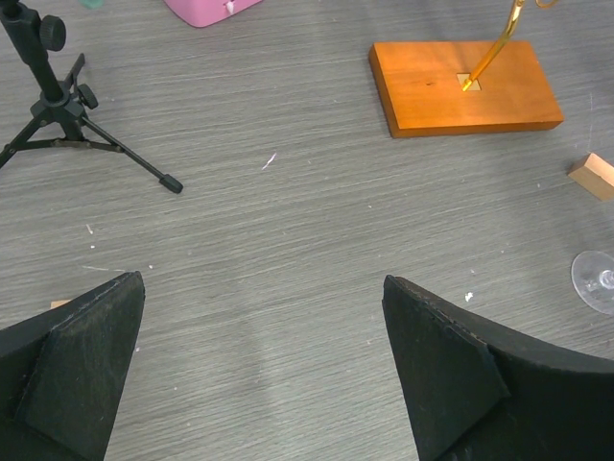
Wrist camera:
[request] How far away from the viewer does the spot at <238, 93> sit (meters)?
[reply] Its depth is about 0.45m.
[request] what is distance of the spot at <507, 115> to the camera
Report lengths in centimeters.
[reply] Somewhere near 50cm.
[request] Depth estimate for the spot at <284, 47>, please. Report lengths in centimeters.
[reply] Estimated at 49cm.
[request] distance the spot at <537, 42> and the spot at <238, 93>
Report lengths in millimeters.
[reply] I'd say 421mm.
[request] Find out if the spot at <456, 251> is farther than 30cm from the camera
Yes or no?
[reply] Yes
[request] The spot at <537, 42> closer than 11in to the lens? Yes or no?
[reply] No
